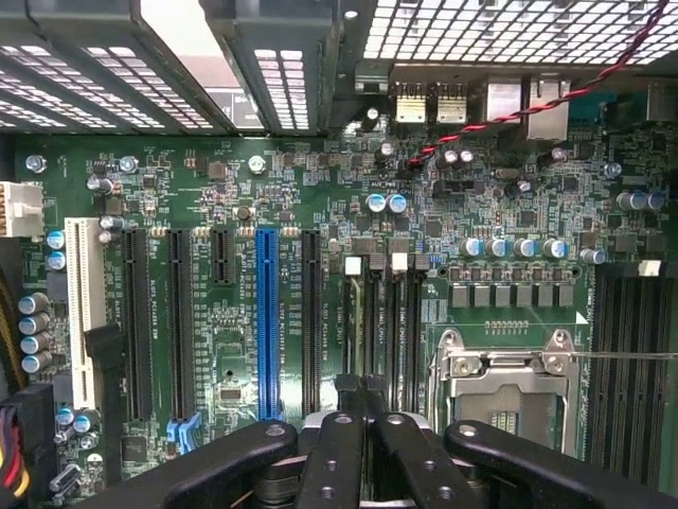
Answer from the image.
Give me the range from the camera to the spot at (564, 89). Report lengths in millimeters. 168 millimeters
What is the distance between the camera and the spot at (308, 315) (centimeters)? 19.7 centimeters
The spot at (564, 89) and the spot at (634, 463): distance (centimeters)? 18.9 centimeters
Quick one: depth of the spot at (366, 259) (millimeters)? 199 millimeters
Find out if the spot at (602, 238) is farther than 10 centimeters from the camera Yes
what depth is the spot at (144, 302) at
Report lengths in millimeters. 195 millimeters
